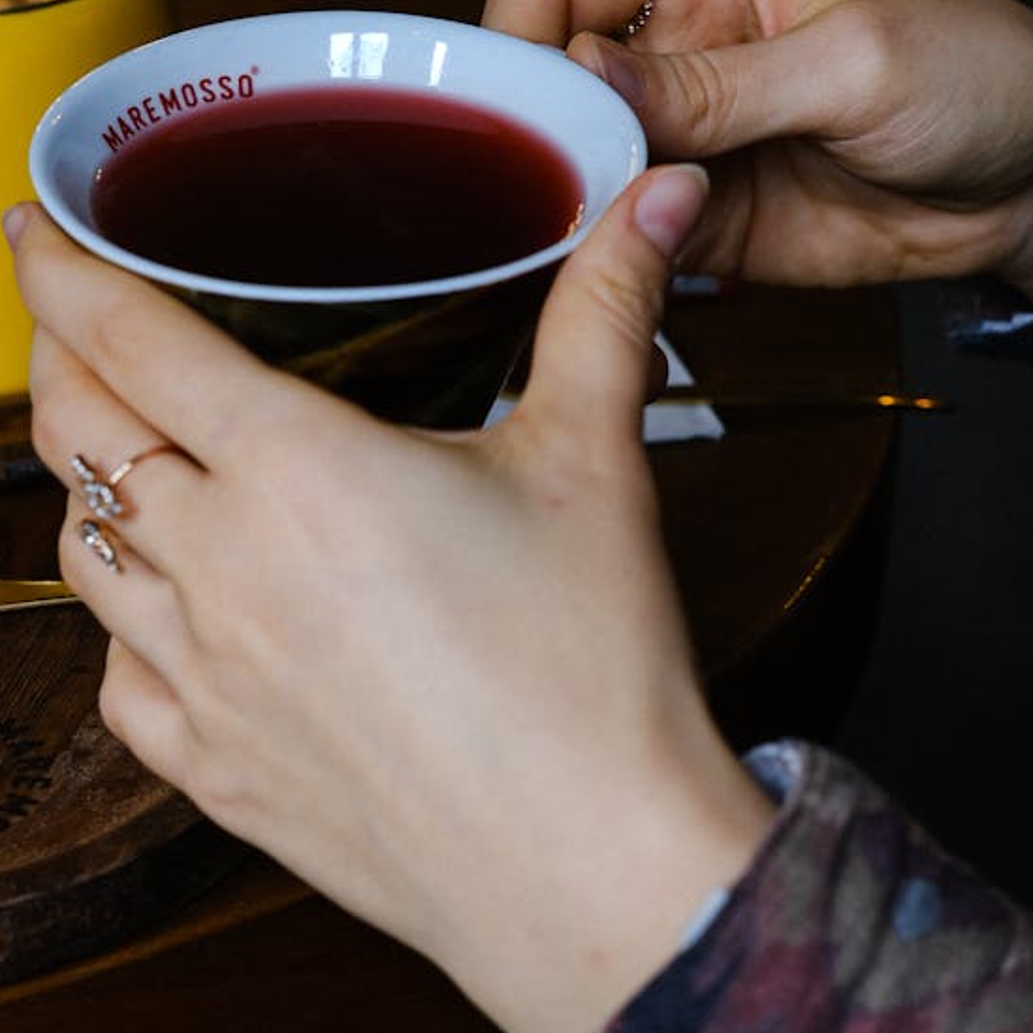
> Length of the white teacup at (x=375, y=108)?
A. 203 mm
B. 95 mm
B.
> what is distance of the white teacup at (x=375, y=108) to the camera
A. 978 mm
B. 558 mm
B.
